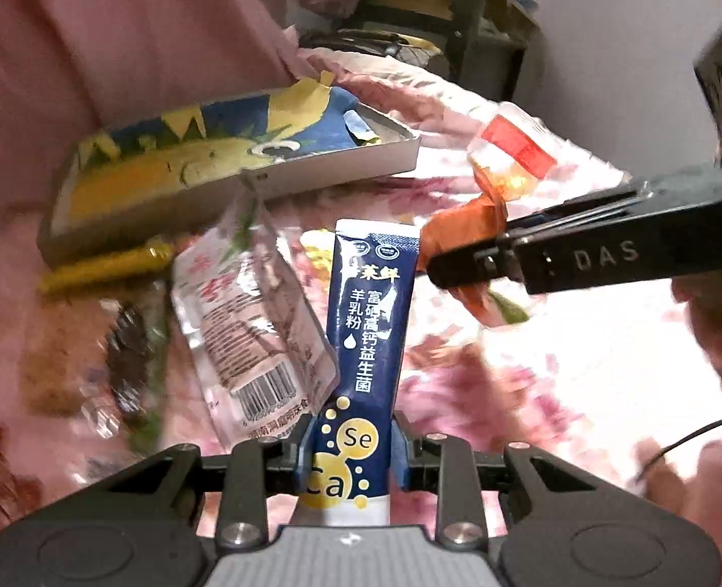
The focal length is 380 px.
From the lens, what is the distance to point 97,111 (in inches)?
14.81

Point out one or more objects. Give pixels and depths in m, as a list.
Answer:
- shallow box [329, 163]: 0.308 m
- orange packet [472, 227]: 0.174 m
- pink floral cloth [554, 365]: 0.243 m
- dark blue stick sachet [370, 324]: 0.144 m
- barcode [266, 395]: 0.167 m
- yellow stick [104, 268]: 0.205 m

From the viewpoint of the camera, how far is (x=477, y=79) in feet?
5.201

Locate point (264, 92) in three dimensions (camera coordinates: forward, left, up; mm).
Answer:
(465, 131, 283)

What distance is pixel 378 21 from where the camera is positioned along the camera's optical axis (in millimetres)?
798

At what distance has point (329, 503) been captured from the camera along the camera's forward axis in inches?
4.74

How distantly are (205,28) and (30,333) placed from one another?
1.556ft

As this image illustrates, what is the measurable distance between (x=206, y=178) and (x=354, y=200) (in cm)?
14.6

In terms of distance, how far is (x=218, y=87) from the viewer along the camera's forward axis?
48.6 centimetres

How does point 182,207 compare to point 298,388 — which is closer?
point 298,388

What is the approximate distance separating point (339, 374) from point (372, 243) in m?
0.053

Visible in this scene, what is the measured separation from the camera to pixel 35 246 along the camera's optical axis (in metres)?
0.242

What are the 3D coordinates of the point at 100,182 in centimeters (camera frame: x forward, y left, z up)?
(32.9, 28.0, 12.9)

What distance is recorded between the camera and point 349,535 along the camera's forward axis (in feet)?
0.189

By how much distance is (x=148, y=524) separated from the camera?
53 millimetres

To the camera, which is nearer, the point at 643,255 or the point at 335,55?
the point at 643,255

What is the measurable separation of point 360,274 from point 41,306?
216 millimetres
